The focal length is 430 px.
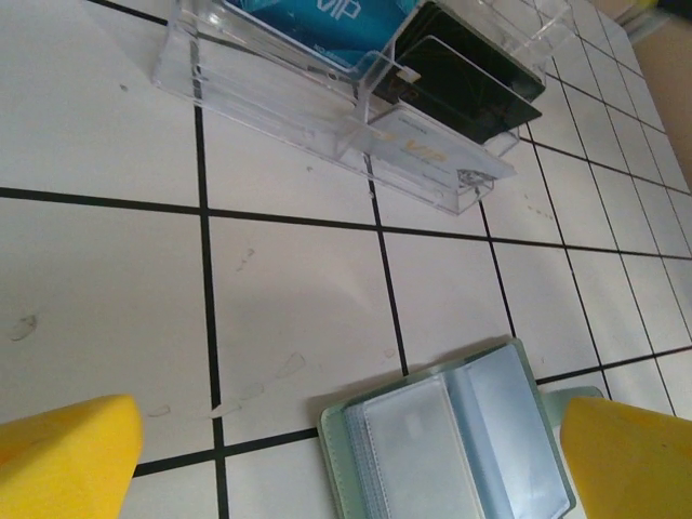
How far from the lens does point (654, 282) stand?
437 mm

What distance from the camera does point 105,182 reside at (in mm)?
170

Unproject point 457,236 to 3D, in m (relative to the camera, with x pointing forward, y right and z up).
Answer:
(0.282, 0.075, 0.017)

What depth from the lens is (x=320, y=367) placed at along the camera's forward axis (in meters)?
0.197

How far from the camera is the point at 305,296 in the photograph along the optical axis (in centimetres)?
20.4

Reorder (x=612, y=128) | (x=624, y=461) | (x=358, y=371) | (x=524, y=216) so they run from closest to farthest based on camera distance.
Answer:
(x=624, y=461), (x=358, y=371), (x=524, y=216), (x=612, y=128)

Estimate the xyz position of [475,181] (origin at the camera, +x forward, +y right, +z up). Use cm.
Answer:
(26.1, 8.0, 4.9)

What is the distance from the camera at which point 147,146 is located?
0.184m

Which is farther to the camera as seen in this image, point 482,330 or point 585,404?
point 482,330

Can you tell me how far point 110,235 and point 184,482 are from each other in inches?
3.79

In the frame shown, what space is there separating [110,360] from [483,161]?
0.671ft

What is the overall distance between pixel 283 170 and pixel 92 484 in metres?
0.168

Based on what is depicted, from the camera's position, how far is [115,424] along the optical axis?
0.085 m

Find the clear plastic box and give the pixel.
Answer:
(324, 97)

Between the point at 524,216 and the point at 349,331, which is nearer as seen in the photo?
the point at 349,331

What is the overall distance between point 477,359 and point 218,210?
0.523ft

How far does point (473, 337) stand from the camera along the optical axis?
26.0cm

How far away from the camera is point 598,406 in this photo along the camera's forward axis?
8.4 cm
